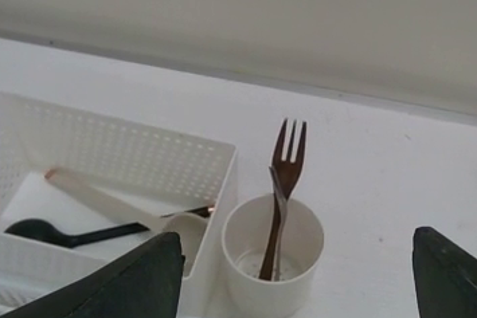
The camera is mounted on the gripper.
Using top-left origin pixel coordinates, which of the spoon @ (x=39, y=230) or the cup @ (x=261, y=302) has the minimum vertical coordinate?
The spoon
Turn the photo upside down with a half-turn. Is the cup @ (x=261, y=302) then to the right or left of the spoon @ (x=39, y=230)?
Left
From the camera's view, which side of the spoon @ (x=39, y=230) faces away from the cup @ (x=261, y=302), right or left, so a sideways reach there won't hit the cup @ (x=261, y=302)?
Left
